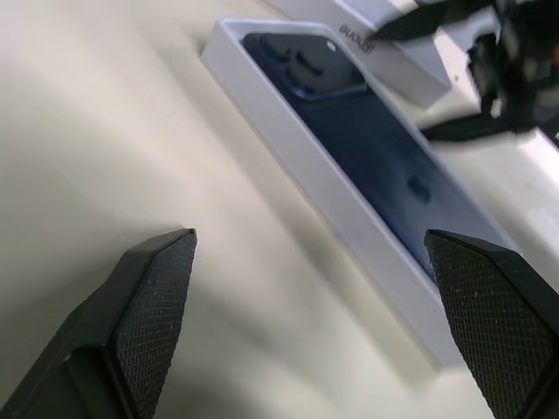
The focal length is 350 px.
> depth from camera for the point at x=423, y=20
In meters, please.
0.209
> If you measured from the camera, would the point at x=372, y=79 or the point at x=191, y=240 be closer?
point at x=191, y=240
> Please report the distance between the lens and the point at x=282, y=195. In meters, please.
0.134
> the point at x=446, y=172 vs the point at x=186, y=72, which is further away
point at x=446, y=172
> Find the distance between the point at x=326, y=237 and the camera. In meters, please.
0.134
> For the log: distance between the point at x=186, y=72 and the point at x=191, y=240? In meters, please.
0.081
